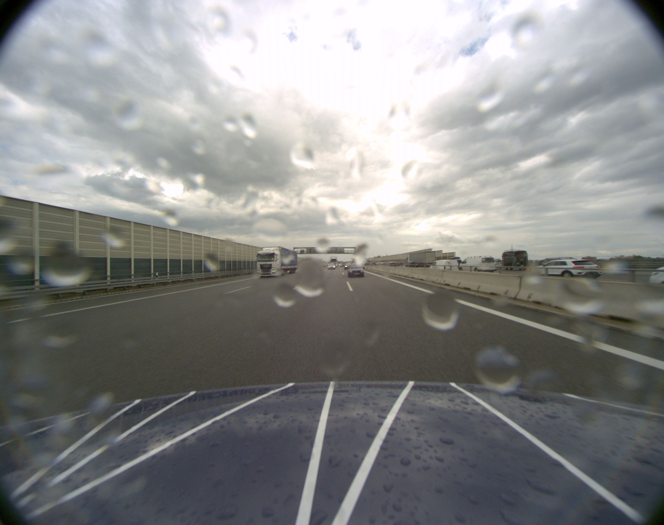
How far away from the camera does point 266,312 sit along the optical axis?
8.17m

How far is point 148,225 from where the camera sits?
20806 millimetres

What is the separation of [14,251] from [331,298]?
16.9m

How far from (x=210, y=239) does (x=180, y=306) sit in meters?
23.5

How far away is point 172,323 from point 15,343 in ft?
10.3

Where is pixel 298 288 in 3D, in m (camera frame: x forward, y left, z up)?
(15.82, 2.36, -1.57)

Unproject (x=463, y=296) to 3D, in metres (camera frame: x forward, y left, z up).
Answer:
(10.04, -5.61, -1.37)

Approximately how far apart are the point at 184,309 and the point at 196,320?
261 centimetres

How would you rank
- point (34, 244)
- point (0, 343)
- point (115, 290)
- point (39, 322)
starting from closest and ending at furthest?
point (0, 343) → point (39, 322) → point (34, 244) → point (115, 290)

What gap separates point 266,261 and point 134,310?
20.0 m

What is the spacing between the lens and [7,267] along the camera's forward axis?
12.0 meters

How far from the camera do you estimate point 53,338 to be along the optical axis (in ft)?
19.5

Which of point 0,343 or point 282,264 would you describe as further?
point 282,264

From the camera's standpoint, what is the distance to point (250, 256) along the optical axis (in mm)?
45032

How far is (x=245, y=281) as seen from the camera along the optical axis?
24.5 meters

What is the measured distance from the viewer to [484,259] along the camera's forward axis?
85.8ft

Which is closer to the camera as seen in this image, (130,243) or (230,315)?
(230,315)

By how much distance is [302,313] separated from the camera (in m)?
7.80

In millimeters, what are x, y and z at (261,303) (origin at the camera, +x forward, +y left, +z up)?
(10125, 3135, -1682)

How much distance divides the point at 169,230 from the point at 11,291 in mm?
13212

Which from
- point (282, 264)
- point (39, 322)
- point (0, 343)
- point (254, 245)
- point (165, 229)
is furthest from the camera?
point (254, 245)

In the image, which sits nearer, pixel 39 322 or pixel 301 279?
pixel 39 322

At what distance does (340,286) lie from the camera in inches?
645
